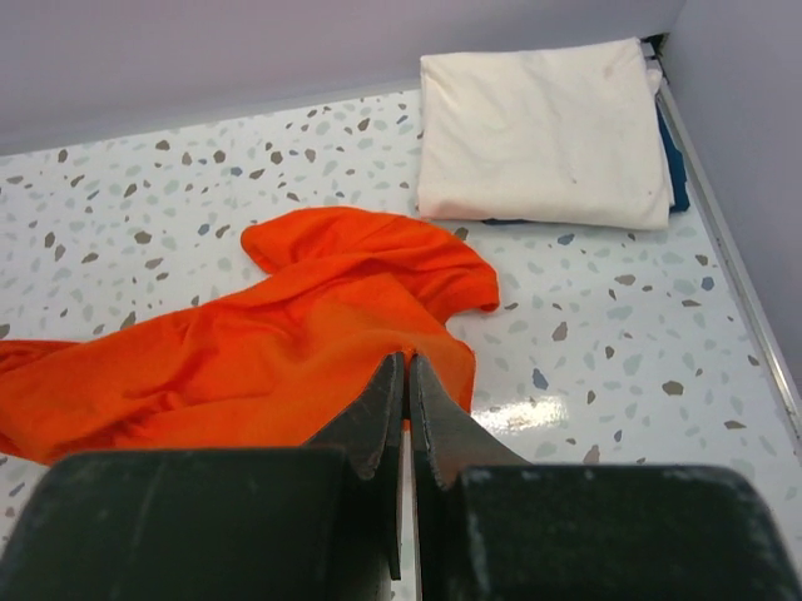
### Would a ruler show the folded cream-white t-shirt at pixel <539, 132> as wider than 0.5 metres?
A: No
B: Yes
A: No

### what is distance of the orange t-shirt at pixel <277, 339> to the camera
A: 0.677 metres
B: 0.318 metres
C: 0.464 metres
C: 0.464 metres

